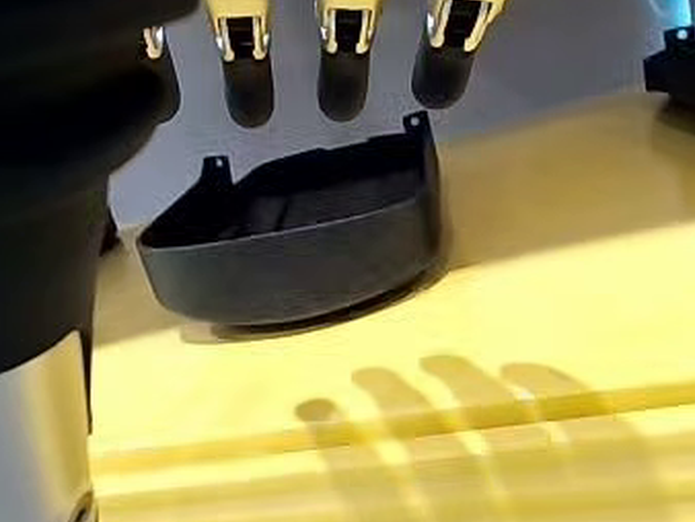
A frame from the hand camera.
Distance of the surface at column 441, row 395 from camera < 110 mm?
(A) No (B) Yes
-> (A) No
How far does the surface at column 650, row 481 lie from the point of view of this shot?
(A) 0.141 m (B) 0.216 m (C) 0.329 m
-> (A) 0.141 m
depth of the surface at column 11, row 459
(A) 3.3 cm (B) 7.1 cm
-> (B) 7.1 cm
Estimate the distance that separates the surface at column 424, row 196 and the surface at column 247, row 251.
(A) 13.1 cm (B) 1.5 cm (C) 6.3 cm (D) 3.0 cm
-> (C) 6.3 cm
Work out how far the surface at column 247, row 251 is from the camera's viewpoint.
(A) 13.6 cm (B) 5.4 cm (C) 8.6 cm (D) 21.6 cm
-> (D) 21.6 cm
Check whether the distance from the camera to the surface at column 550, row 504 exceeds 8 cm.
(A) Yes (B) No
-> (A) Yes
